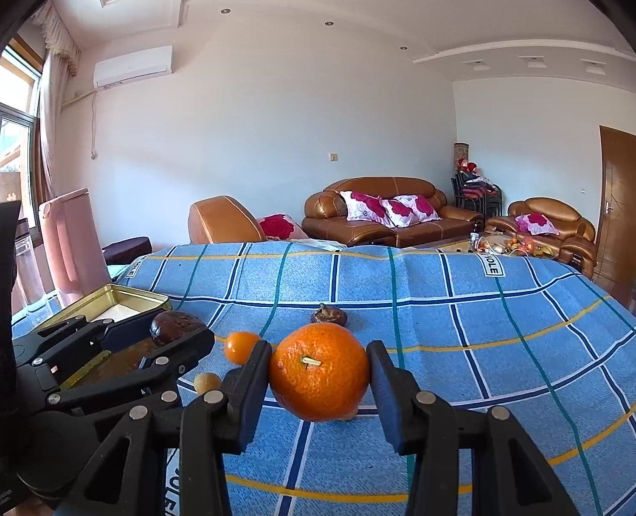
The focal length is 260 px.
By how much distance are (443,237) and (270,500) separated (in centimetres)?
280.0

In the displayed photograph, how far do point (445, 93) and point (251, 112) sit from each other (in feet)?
10.91

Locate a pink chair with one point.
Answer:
(72, 242)

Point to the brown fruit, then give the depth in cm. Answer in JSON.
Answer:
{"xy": [176, 327], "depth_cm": 14.1}

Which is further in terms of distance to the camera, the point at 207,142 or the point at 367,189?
the point at 367,189

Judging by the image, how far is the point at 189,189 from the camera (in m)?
2.21

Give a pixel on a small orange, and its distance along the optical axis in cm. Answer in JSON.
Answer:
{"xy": [242, 347], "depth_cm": 23.1}

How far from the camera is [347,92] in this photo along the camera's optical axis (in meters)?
2.67

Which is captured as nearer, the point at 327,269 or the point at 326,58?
the point at 327,269

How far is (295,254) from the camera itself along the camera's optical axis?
380 millimetres

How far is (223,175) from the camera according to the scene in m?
2.33

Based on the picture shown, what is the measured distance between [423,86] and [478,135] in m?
1.20

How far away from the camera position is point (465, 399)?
0.17 m

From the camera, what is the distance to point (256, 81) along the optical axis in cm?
218.0

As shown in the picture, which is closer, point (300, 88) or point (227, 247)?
point (227, 247)

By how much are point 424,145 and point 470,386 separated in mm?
3987

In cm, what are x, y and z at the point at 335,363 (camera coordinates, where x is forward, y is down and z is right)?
(9.4, 4.0, 0.7)

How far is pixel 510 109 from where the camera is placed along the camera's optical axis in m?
2.68

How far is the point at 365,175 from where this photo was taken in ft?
10.06

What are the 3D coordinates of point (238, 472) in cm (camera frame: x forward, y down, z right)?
(12.6, 14.4, -5.4)
